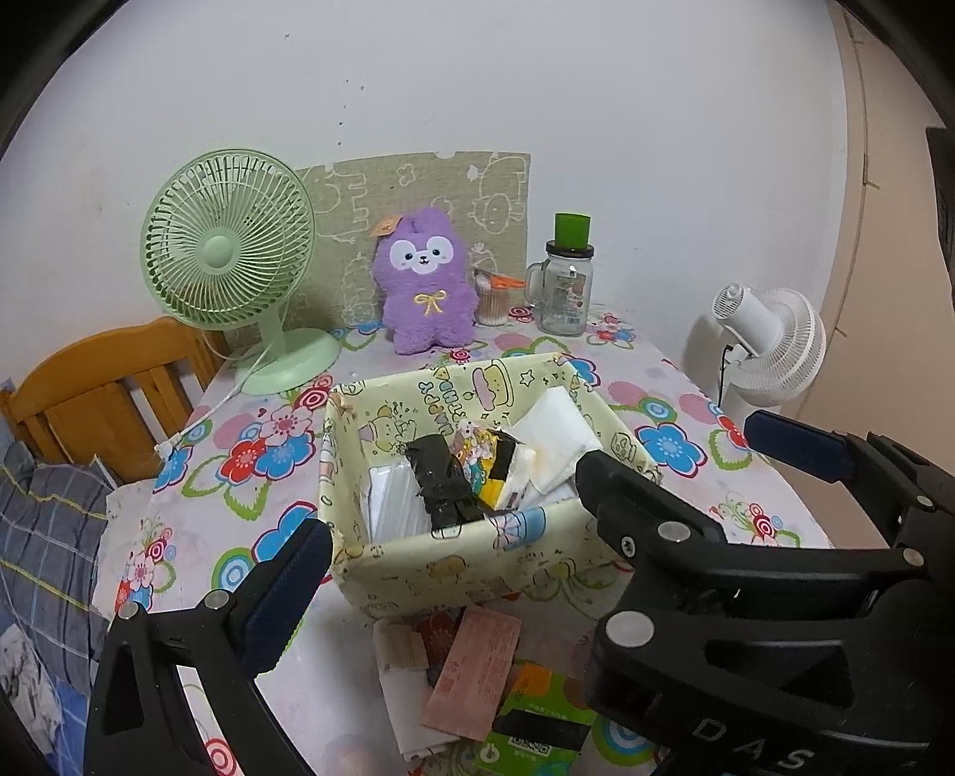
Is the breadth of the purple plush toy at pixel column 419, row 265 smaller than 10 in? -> yep
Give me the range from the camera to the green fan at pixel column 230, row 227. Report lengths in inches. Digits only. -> 10.8
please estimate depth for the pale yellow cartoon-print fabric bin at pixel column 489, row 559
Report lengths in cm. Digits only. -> 18.1
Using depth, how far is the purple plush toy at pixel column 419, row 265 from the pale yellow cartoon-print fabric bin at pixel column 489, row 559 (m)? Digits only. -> 0.420
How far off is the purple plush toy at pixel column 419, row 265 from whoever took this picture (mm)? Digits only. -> 476
